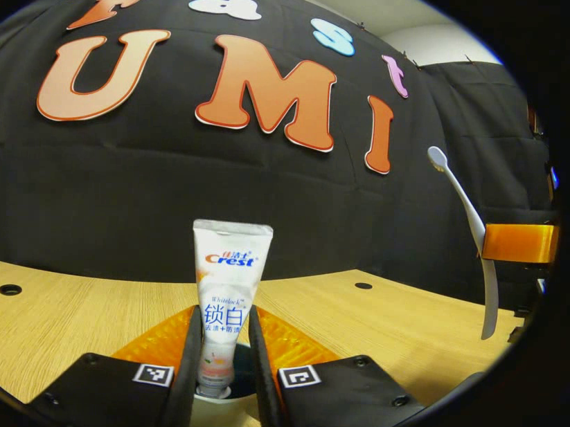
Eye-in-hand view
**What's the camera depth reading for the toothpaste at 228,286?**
4 in.

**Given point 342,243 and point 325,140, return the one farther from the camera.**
Point 342,243.

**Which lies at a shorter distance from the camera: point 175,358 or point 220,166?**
Point 175,358.

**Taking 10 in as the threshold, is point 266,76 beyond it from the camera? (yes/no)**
Yes.

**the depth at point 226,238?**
4 in.

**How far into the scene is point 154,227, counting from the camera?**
16 in.

